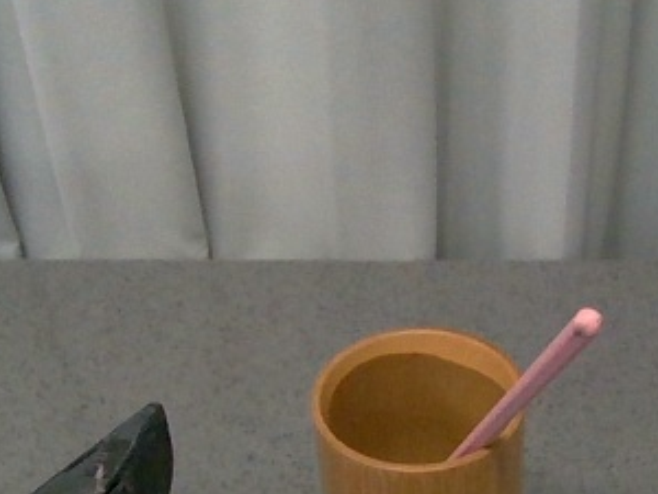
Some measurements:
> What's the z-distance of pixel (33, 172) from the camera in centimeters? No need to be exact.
67 centimetres
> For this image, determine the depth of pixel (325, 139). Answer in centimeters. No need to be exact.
61 centimetres
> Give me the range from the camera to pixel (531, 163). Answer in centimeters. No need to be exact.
62 centimetres
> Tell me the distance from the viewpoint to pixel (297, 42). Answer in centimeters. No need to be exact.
59 centimetres
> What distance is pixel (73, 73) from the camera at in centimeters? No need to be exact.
60 centimetres
